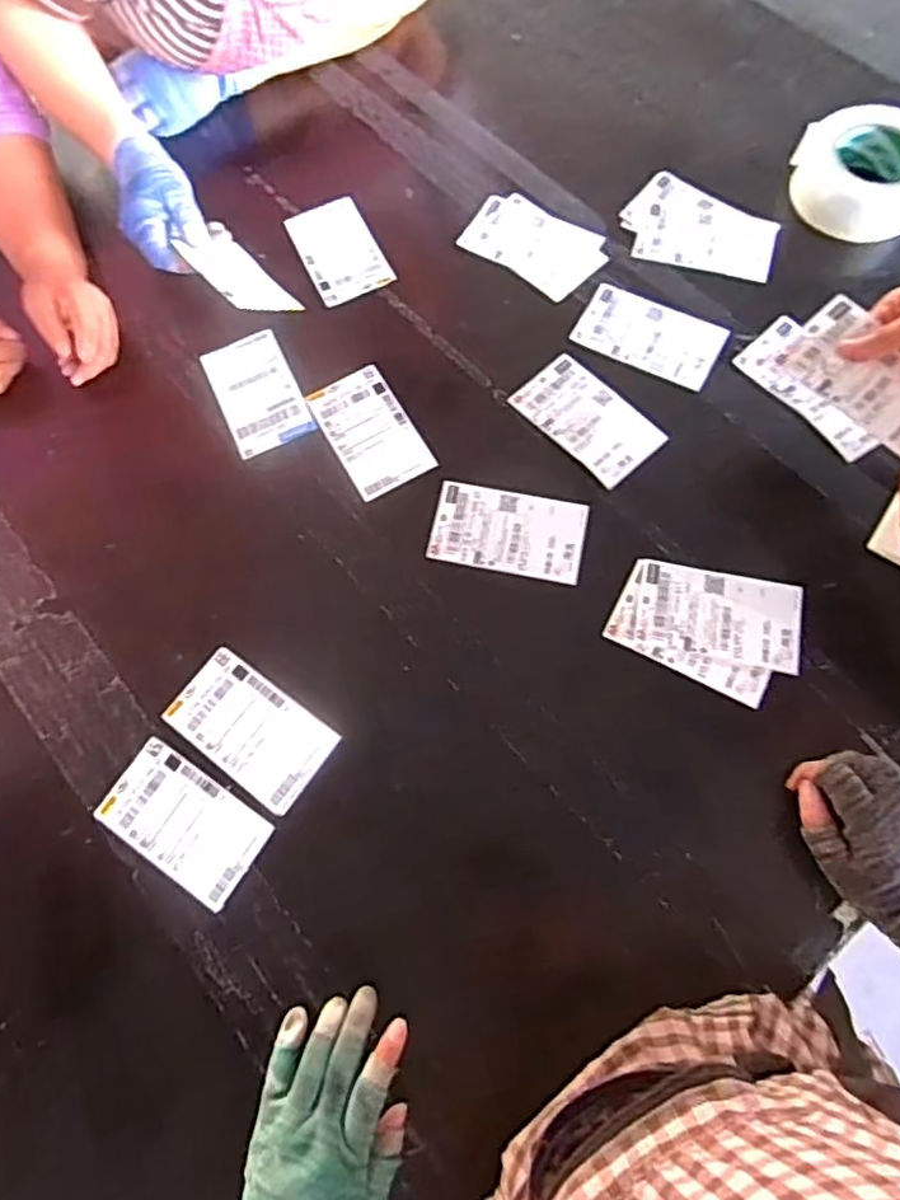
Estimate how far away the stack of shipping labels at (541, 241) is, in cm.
80.7
